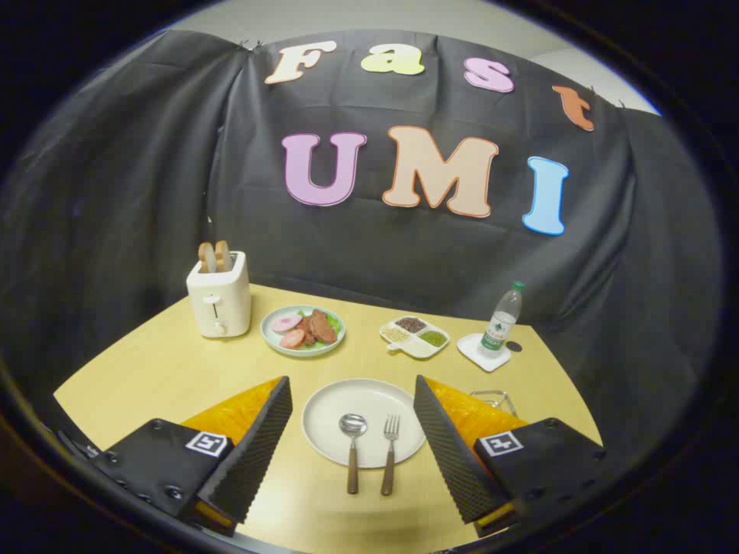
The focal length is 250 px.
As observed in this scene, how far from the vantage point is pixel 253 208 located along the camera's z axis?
0.808 m

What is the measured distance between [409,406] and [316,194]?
0.746 meters

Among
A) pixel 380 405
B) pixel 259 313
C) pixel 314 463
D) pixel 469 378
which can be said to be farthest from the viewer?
pixel 259 313

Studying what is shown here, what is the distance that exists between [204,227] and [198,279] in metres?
0.522

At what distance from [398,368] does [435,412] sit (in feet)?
1.421

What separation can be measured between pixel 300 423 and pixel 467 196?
82.3 centimetres

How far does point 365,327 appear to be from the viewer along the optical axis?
0.655 metres

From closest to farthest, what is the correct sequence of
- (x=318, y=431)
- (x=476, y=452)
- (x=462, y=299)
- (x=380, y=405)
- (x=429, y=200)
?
(x=476, y=452)
(x=318, y=431)
(x=380, y=405)
(x=429, y=200)
(x=462, y=299)

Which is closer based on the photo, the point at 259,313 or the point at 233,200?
the point at 259,313

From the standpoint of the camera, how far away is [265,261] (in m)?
0.882

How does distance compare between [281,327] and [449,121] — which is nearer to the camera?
[281,327]

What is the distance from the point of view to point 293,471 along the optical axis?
8.85 inches

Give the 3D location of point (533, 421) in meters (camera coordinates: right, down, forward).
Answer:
(0.340, 0.329, 0.346)

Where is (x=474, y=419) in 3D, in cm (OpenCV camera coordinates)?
(4.7, 7.1, 8.6)

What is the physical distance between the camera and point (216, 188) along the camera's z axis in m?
0.741

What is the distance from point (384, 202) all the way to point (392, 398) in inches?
25.58

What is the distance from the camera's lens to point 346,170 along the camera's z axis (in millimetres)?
751

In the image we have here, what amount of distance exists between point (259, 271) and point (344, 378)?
63.7 centimetres

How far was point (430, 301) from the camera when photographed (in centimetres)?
89.2

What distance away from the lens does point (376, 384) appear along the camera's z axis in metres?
0.409

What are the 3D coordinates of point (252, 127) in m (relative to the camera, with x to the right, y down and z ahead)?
(-0.415, -0.631, 0.685)

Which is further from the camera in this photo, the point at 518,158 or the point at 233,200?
the point at 233,200

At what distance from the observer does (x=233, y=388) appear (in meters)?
0.356
